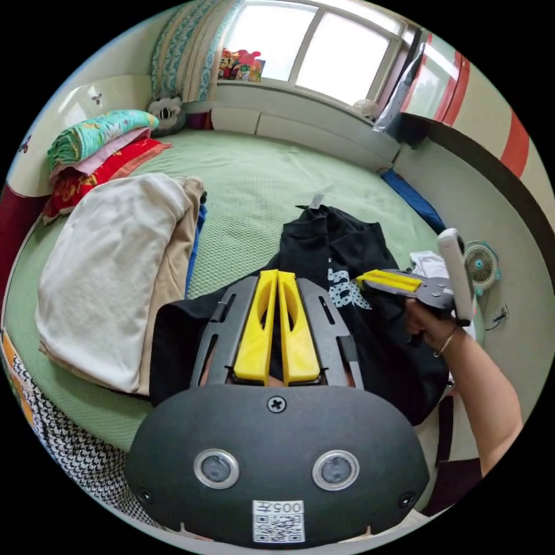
Operator: I'd like the distance from the camera to pixel <396, 161>. No need to be exact.
Robot: Maybe 1.09 metres.
Operator: Tell me by how much pixel <196, 146> is farther from the camera than pixel <237, 197>. No need to be exact.
Robot: About 0.23 metres.
Operator: Of pixel <287, 269> and pixel <181, 285>, which one is farther from the camera?
Robot: Looks like pixel <287, 269>.
Operator: Does pixel <244, 187> or pixel <308, 229> sit farther from the camera?
Robot: Pixel <244, 187> is further away.
Operator: Pixel <237, 197> from pixel <181, 285>, distance? No need to be exact.
Robot: They're about 0.29 metres apart.
Operator: Measure the straight-line distance from pixel <308, 229> to pixel <287, 269>. No need to be exact.
Robot: ~0.10 metres
Operator: How far is pixel <244, 187> to pixel <396, 161>? No need to be exact.
Robot: 1.69 metres
